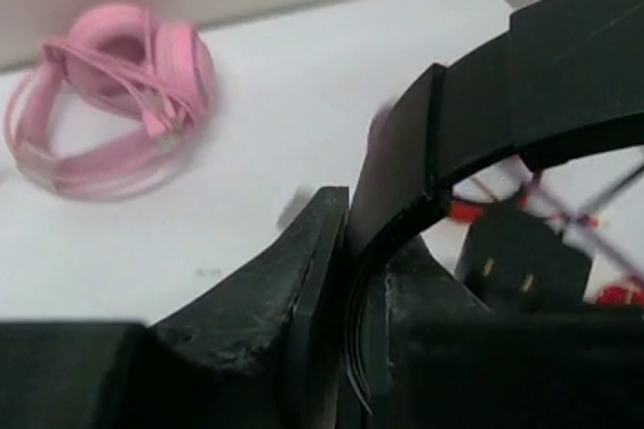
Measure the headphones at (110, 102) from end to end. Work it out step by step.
Physical span ≈ 19.4 cm
Edges: (56, 190), (160, 22)
Span in the image = sqrt((160 - 56)^2 + (190 - 22)^2) = 198 px
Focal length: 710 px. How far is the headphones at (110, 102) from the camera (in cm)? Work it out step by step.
Depth = focal length * physical span / span in the image = 710 * 19.4 / 198 = 69.6 cm
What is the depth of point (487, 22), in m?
1.008
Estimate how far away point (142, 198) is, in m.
0.708
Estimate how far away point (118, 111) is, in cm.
76.2
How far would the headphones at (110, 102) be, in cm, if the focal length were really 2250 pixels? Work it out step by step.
Depth = focal length * physical span / span in the image = 2250 * 19.4 / 198 = 220.5 cm
